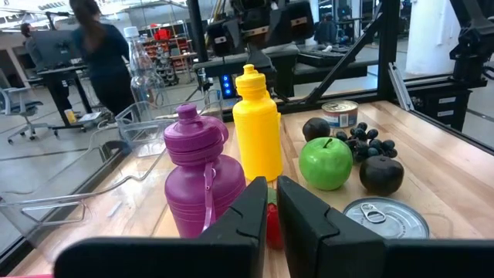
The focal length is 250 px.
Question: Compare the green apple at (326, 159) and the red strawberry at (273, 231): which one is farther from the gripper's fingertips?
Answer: The green apple.

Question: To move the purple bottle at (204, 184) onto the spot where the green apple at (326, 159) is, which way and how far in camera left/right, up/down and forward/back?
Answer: Right: 0.147m / up: 0.007m / forward: 0.164m.

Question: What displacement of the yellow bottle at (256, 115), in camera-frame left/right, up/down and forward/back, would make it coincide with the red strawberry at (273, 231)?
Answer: Right: 0.017m / down: 0.144m / back: 0.097m.

